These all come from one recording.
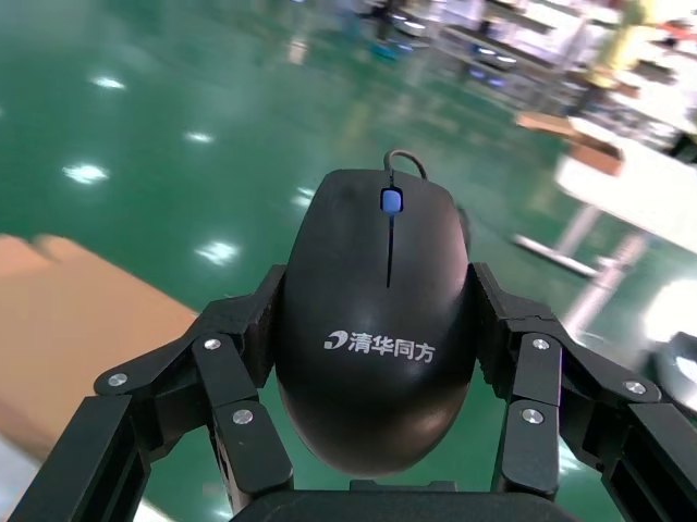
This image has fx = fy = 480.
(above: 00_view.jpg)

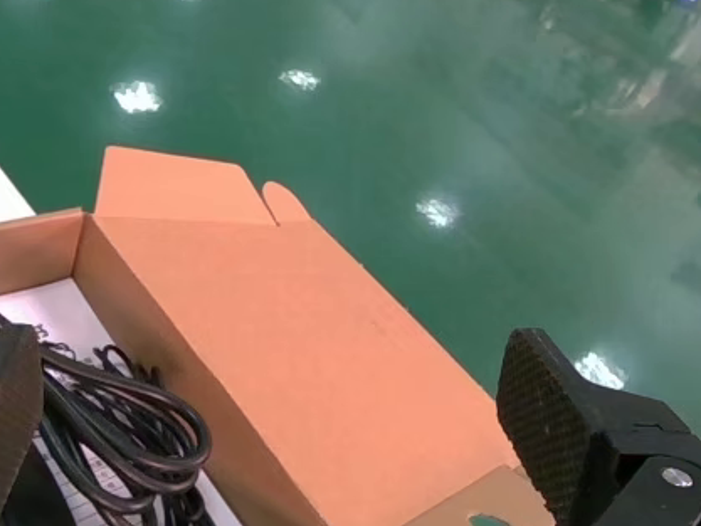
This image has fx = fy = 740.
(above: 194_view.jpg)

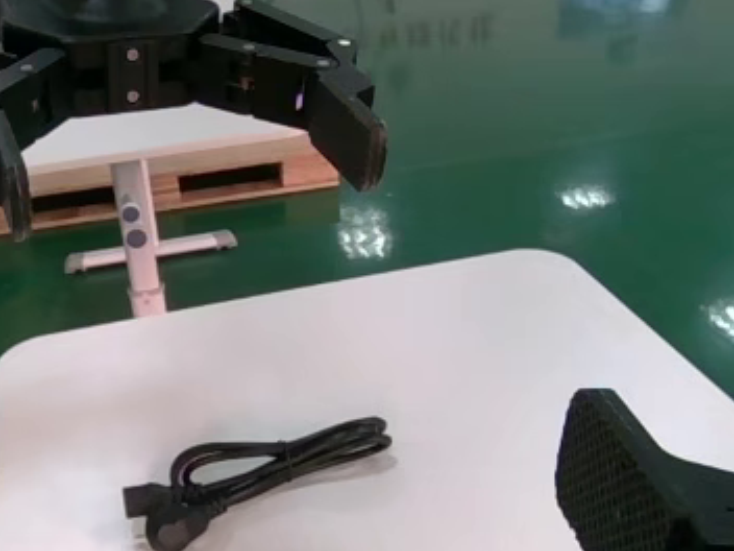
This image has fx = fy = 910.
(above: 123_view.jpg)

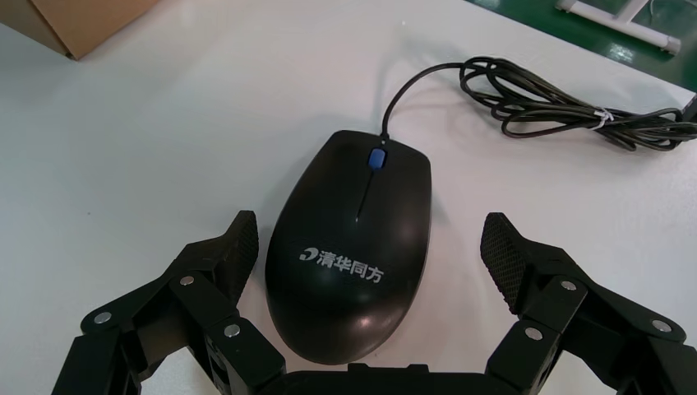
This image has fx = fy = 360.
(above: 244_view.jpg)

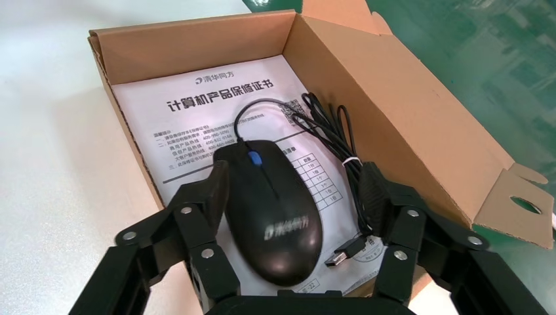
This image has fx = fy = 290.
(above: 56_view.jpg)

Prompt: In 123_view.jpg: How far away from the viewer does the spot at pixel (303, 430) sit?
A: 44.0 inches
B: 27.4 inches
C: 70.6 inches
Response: B

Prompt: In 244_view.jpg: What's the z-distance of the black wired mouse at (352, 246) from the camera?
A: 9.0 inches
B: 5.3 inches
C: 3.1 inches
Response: B

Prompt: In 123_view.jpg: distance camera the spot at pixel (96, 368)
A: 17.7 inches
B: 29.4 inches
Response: B

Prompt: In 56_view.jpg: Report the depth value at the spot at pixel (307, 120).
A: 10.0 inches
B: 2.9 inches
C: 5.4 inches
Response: A

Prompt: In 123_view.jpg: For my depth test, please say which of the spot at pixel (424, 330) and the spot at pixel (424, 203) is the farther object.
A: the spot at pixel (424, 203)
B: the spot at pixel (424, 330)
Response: A

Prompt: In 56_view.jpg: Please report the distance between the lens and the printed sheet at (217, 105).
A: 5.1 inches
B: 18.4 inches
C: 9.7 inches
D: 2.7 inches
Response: C

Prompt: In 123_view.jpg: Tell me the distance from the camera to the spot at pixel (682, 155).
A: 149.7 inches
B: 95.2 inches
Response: B

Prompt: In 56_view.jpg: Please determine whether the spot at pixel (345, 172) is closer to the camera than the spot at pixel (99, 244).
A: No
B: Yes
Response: A

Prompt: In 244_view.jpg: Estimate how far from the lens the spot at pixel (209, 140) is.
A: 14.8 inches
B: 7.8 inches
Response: B

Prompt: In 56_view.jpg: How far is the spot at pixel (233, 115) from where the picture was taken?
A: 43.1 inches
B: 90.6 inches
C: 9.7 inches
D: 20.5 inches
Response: C

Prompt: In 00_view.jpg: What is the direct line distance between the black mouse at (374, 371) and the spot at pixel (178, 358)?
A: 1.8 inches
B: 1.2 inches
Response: A

